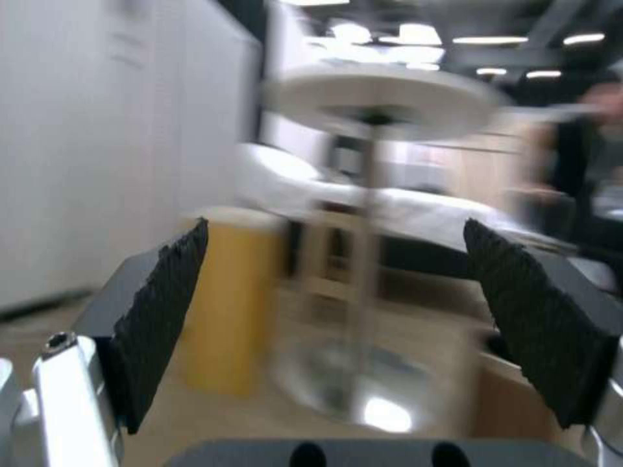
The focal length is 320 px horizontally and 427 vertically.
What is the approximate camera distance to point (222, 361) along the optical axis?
3.098 ft

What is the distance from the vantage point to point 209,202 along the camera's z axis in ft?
4.88

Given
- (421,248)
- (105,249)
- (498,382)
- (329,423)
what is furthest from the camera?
(421,248)

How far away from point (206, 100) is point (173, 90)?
0.19 meters

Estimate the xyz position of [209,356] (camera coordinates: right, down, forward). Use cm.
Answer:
(-31.0, 27.6, 93.9)

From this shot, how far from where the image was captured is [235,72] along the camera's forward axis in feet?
4.99

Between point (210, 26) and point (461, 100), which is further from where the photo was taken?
point (210, 26)

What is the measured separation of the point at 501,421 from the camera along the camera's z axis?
0.65 metres

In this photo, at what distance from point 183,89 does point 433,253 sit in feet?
4.48

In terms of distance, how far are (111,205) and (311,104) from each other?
84.1 centimetres

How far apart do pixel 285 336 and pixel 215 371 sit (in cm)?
53.0

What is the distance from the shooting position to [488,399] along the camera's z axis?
670 millimetres

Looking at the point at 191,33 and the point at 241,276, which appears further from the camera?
the point at 191,33

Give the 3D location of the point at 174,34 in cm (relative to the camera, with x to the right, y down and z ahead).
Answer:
(-50.5, -54.7, 114.4)

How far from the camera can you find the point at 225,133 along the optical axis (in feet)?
5.04

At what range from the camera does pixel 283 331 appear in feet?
4.89

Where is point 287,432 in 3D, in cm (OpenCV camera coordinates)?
(-7.1, 41.1, 86.5)

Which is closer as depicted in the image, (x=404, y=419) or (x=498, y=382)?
(x=498, y=382)

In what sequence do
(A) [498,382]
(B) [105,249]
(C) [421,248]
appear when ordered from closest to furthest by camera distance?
(A) [498,382]
(B) [105,249]
(C) [421,248]

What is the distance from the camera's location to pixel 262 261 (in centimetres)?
100.7

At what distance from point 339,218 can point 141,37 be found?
973mm

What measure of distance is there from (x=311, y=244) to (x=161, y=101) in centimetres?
83.6

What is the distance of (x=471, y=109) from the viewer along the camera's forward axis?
0.79 metres
